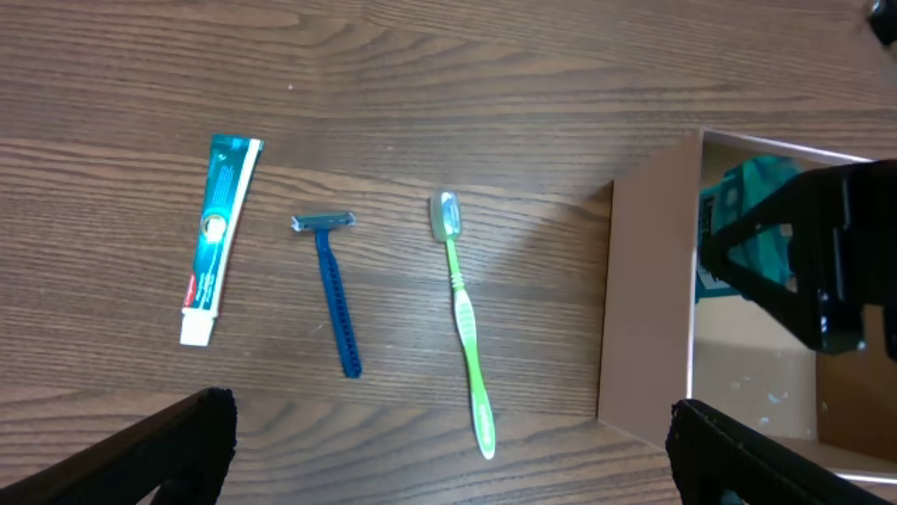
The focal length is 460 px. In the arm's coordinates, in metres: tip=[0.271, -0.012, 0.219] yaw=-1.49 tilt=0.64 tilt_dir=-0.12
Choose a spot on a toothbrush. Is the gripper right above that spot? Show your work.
Toothbrush: at (443, 202)
Going straight down, the gripper lands at: (398, 355)
Offset right in the picture: about 0.027 m
Offset up in the picture: about 0.105 m
Picture right, in the arm's axes = (cos(yaw), sin(yaw)) = (cos(-1.49), sin(-1.49)) = (0.081, -0.997)
Picture up, in the arm's axes = (-sin(yaw), cos(yaw)) = (0.997, 0.081)
Move = offset right * picture right + offset up * picture up = 0.027 * (0.081, -0.997) + 0.105 * (0.997, 0.081) = (0.107, -0.018) m
Goal = tip + move = (0.271, -0.012) + (0.107, -0.018) = (0.378, -0.030) m
Distance to move = sqrt(0.107^2 + (-0.018)^2) = 0.109 m
Lined up (within 0.02 m)? 0.109 >= 0.02, so no
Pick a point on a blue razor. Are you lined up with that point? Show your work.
Blue razor: at (318, 223)
Going straight down, the gripper lands at: (398, 355)
Offset right in the picture: about -0.057 m
Offset up in the picture: about 0.088 m
Picture right, in the arm's axes = (cos(yaw), sin(yaw)) = (cos(-1.49), sin(-1.49)) = (0.081, -0.997)
Picture up, in the arm's axes = (-sin(yaw), cos(yaw)) = (0.997, 0.081)
Move = offset right * picture right + offset up * picture up = -0.057 * (0.081, -0.997) + 0.088 * (0.997, 0.081) = (0.083, 0.064) m
Goal = tip + move = (0.271, -0.012) + (0.083, 0.064) = (0.354, 0.052) m
Distance to move = sqrt(0.083^2 + 0.064^2) = 0.105 m
Lined up (within 0.02 m)? 0.105 >= 0.02, so no
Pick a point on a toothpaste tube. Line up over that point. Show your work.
Toothpaste tube: at (234, 149)
Going straight down, the gripper lands at: (398, 355)
Offset right in the picture: about -0.118 m
Offset up in the picture: about 0.139 m
Picture right, in the arm's axes = (cos(yaw), sin(yaw)) = (cos(-1.49), sin(-1.49)) = (0.081, -0.997)
Picture up, in the arm's axes = (-sin(yaw), cos(yaw)) = (0.997, 0.081)
Move = offset right * picture right + offset up * picture up = -0.118 * (0.081, -0.997) + 0.139 * (0.997, 0.081) = (0.129, 0.129) m
Goal = tip + move = (0.271, -0.012) + (0.129, 0.129) = (0.400, 0.117) m
Distance to move = sqrt(0.129^2 + 0.129^2) = 0.182 m
Already lined up (within 0.02 m)? 0.182 >= 0.02, so no
